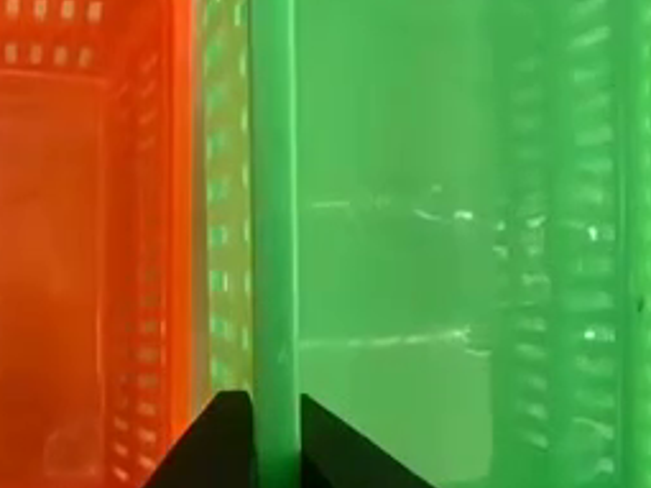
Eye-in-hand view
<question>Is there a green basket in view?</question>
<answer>yes</answer>
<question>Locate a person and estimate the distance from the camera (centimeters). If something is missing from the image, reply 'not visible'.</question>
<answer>not visible</answer>
